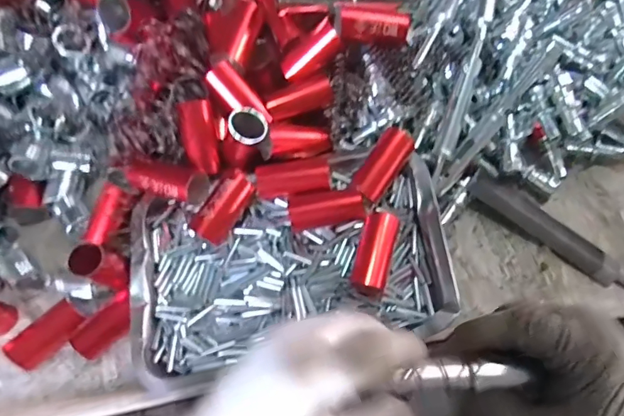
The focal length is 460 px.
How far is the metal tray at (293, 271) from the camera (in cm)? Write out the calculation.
Endpoints: (132, 304), (445, 236)
Real span ≈ 27.1 cm
Span in the image = sqrt((445 - 132)^2 + (304 - 236)^2) = 320 px
Depth = focal length * real span / span in the image = 460 * 27.1 / 320 = 39.0 cm
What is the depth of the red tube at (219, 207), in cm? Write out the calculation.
Endpoints: (248, 175), (202, 238)
Real span ≈ 6.4 cm
Span in the image = sqrt((248 - 202)^2 + (238 - 175)^2) = 78 px
Depth = focal length * real span / span in the image = 460 * 6.4 / 78 = 37.7 cm
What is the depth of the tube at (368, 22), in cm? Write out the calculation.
Endpoints: (338, 22), (409, 26)
Real span ≈ 6.1 cm
Span in the image = sqrt((409 - 338)^2 + (26 - 22)^2) = 71 px
Depth = focal length * real span / span in the image = 460 * 6.1 / 71 = 39.5 cm
